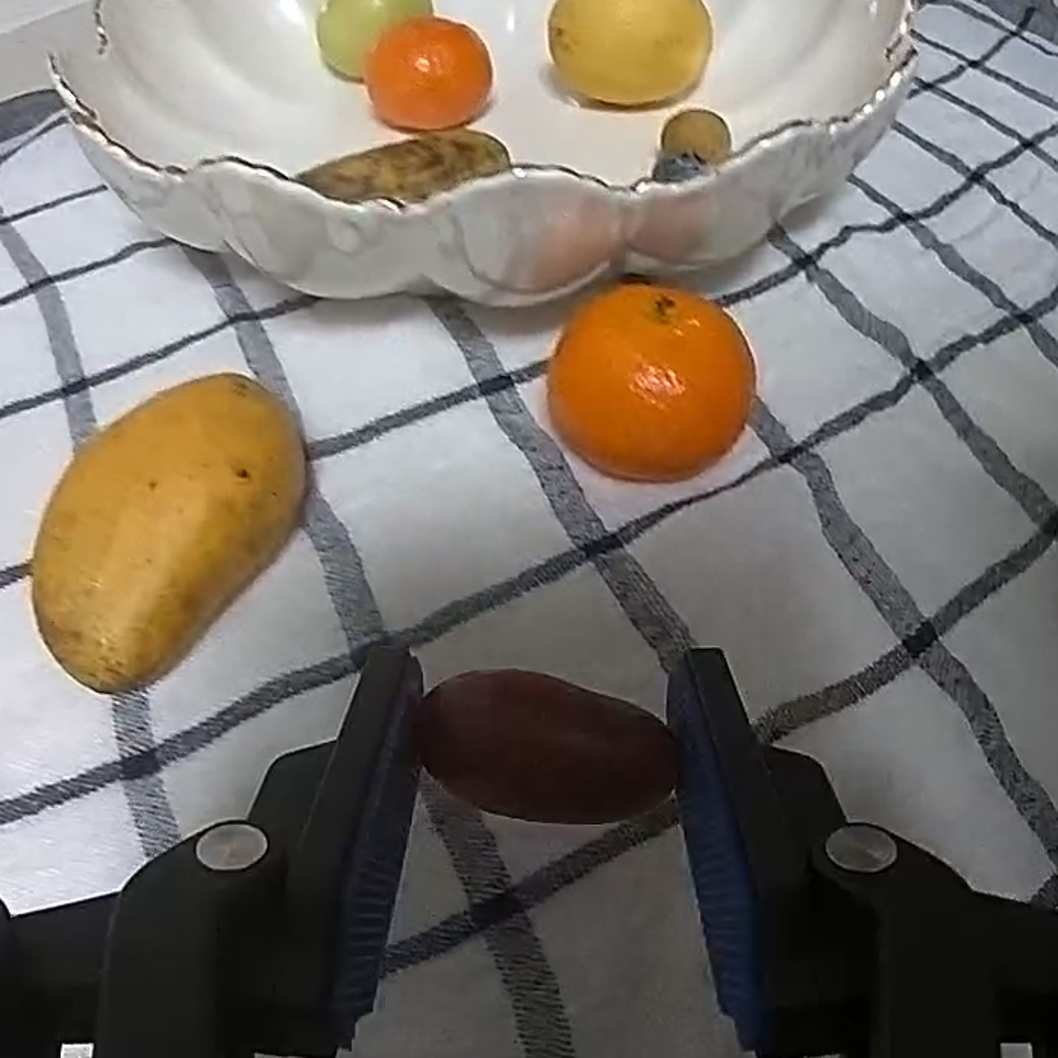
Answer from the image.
<question>Sweeping your eyes across the image from left to right, which do you reach first, the mango or the large orange at column 651, row 384?</question>
<answer>the mango</answer>
<question>If a divider were set up midway between the large orange at column 651, row 384 and the mango, which compartment would the mango end up in, from the camera's view: right or left?</question>
<answer>left</answer>
<question>If the box drawn around the spotted banana is expanded until it covers the lemon too, which vertical edge of the box stays where it was, the left or right one?</question>
<answer>left</answer>
<question>If you ran np.fliplr on the photo, which side would the white scalloped bowl at column 193, row 47 appear on, left or right?</question>
<answer>right</answer>
<question>Facing the same way as the lens, would the white scalloped bowl at column 193, row 47 be off to your right or left?</question>
<answer>left</answer>
<question>If y coordinates were measured upward from the bottom edge of the photo, which of the dark red oblong fruit at column 549, row 748 or the spotted banana would have the larger y?</question>
<answer>the spotted banana</answer>
